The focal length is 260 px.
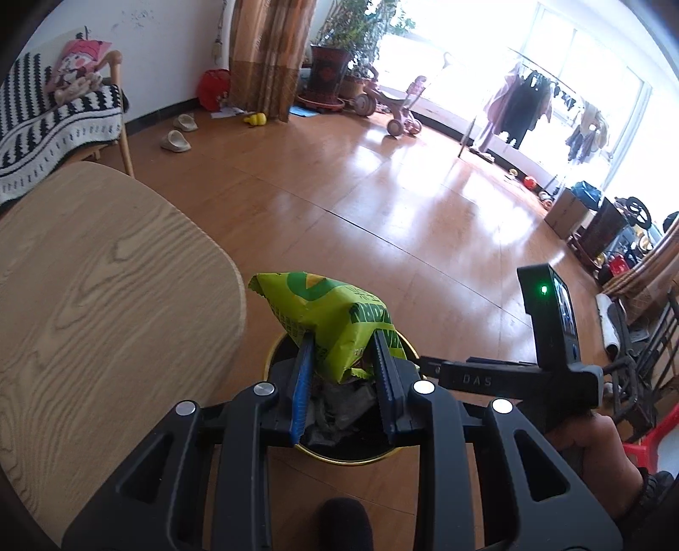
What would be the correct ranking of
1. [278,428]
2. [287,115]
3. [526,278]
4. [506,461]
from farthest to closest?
[287,115] > [526,278] > [278,428] > [506,461]

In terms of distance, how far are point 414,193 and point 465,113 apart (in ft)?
6.348

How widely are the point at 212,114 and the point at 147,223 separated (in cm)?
190.0

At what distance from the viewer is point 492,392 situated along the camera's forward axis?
14.2 centimetres

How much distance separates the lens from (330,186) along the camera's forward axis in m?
1.128

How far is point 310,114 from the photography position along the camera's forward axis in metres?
1.802

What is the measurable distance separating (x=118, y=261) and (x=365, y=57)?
2521 mm

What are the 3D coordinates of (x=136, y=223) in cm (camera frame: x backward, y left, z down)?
(-19.8, 20.4, -5.1)

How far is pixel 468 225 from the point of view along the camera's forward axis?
124.6 centimetres

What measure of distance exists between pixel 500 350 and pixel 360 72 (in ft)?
7.812

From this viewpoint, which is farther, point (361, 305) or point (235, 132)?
point (235, 132)

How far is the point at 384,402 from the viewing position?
7.4cm

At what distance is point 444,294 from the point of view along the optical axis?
86.8cm

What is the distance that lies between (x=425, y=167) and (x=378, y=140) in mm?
407

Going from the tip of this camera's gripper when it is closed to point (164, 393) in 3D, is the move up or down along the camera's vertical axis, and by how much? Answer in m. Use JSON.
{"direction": "down", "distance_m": 0.040}

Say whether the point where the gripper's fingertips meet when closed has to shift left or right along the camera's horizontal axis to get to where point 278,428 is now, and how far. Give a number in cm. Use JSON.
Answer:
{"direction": "left", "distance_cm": 1.7}

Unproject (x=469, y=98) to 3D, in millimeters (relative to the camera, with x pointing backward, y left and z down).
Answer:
(-2091, -1410, -1923)

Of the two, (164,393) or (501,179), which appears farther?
(501,179)

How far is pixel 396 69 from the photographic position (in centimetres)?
203.0

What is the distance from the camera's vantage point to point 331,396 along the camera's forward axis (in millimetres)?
500

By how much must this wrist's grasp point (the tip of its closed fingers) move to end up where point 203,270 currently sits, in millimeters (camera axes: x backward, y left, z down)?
(-58, 109, -38)

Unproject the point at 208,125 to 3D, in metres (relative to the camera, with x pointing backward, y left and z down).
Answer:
(-1.366, 0.880, -0.994)

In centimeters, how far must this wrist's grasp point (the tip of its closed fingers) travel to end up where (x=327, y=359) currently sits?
2.4

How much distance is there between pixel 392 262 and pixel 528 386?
78.9 cm

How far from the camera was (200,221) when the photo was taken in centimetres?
81.5

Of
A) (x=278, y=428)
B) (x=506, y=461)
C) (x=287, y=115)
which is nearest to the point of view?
(x=506, y=461)

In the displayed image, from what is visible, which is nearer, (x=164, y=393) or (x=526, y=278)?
(x=164, y=393)
